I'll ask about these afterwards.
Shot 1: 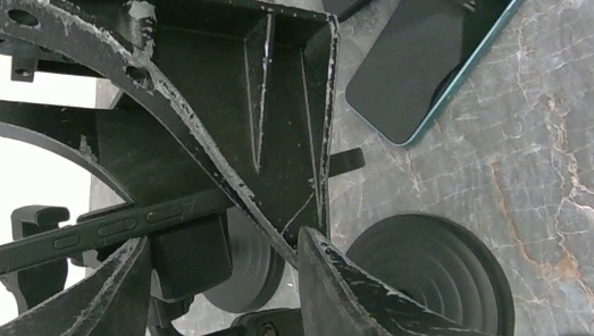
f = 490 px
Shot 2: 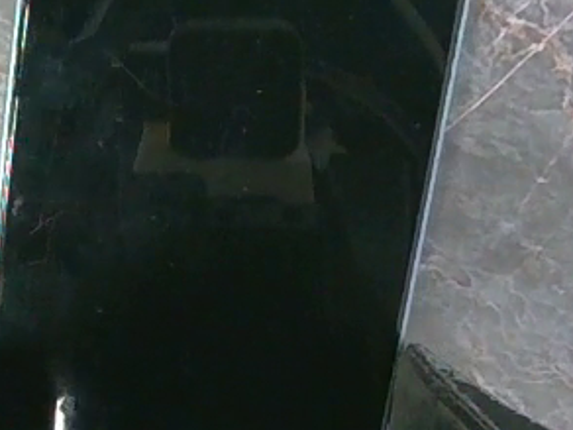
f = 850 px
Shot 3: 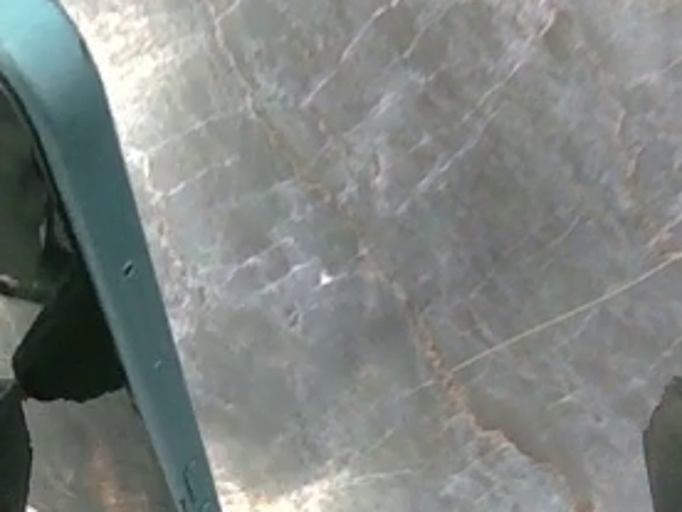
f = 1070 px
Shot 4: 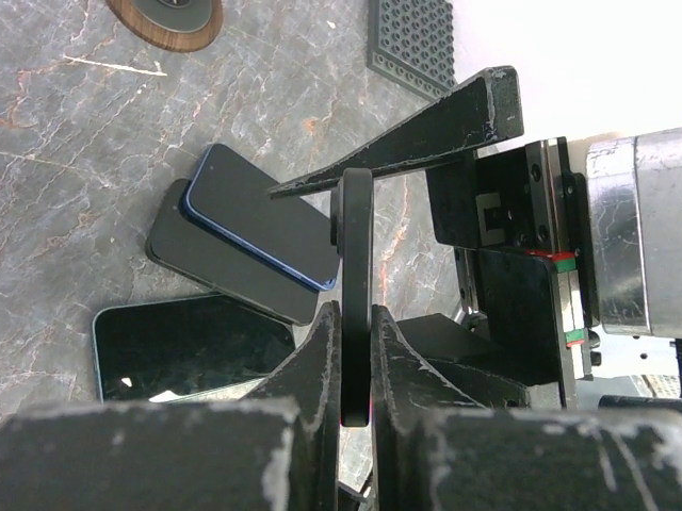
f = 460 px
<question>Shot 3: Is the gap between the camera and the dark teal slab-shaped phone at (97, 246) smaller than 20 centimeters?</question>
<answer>yes</answer>
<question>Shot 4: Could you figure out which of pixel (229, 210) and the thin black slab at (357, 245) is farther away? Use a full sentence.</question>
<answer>When pixel (229, 210) and the thin black slab at (357, 245) are compared by camera distance, the farther is pixel (229, 210).</answer>
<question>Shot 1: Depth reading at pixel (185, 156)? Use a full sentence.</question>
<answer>The distance from the camera to pixel (185, 156) is 22.4 centimeters.</answer>
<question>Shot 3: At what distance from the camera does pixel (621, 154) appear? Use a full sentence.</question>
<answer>Measured from the camera, pixel (621, 154) is 25.5 centimeters away.</answer>
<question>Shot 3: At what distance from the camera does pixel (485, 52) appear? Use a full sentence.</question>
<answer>Looking through the camera, pixel (485, 52) is about 25.9 centimeters away.</answer>
